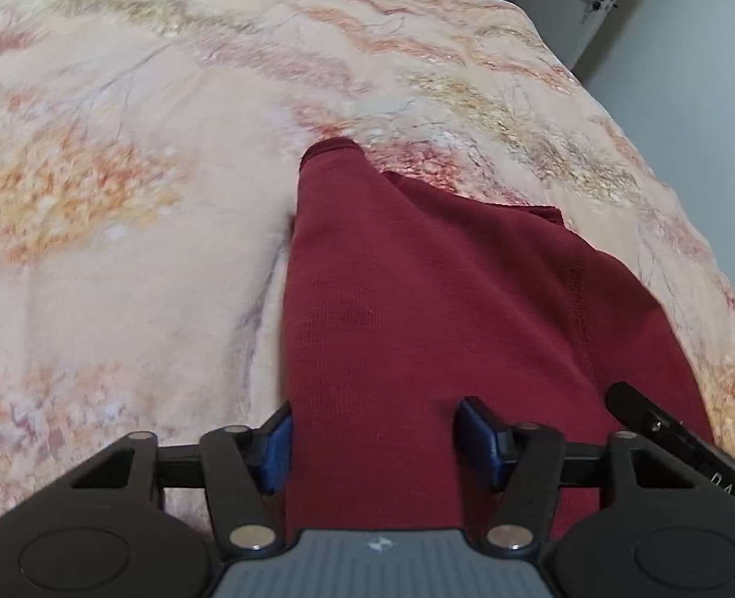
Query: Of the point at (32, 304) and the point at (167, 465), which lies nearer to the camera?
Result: point at (167, 465)
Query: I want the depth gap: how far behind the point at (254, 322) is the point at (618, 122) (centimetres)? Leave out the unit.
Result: 173
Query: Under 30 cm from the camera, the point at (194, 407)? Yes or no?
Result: Yes.
